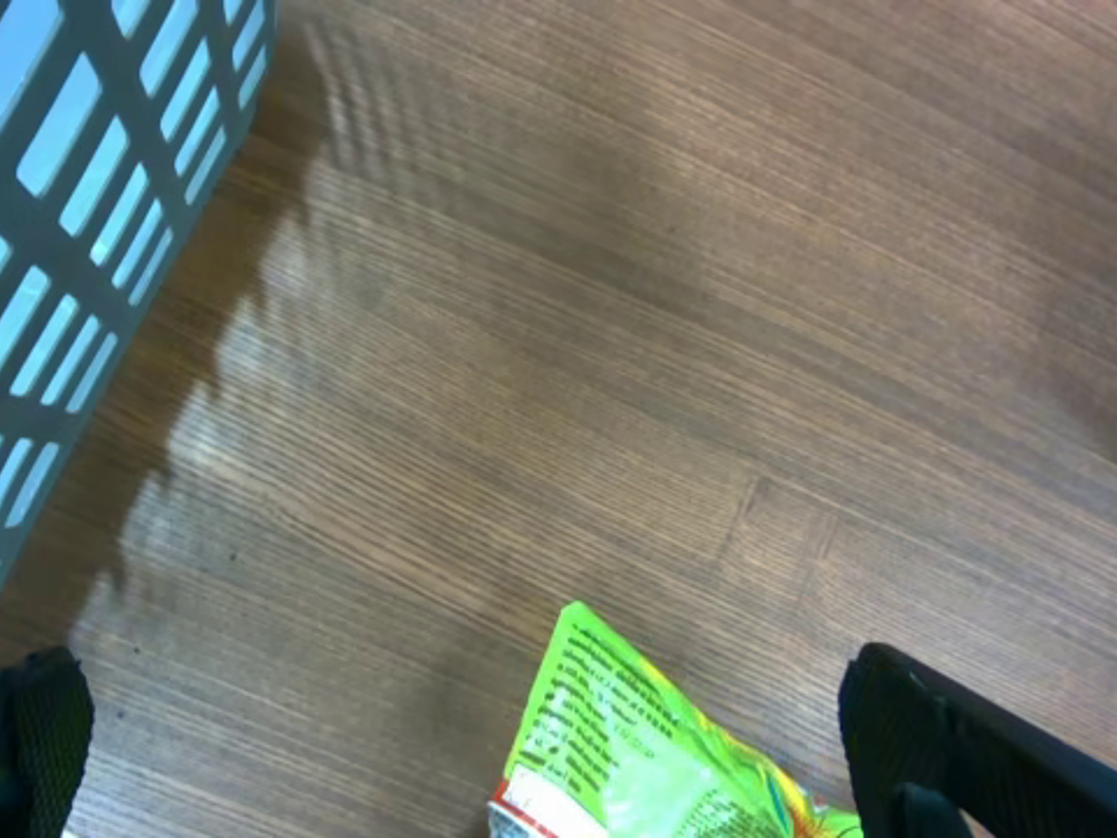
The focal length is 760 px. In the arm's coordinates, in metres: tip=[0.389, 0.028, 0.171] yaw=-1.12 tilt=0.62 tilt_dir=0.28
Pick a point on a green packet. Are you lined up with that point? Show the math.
Green packet: at (624, 767)
Where the gripper would land if lowered straight down: (407, 593)
Offset right in the picture: about 0.072 m
Offset up in the picture: about -0.055 m
Picture right, in the arm's axes = (cos(yaw), sin(yaw)) = (cos(-1.12), sin(-1.12)) = (0.436, -0.900)
Picture up, in the arm's axes = (-sin(yaw), cos(yaw)) = (0.900, 0.436)
Move = offset right * picture right + offset up * picture up = 0.072 * (0.436, -0.900) + (-0.055) * (0.900, 0.436) = (-0.018, -0.089) m
New position = tip + move = (0.389, 0.028) + (-0.018, -0.089) = (0.371, -0.061) m
Distance to move = sqrt((-0.018)^2 + (-0.089)^2) = 0.091 m
Lined up (within 0.02 m)? 0.091 >= 0.02, so no
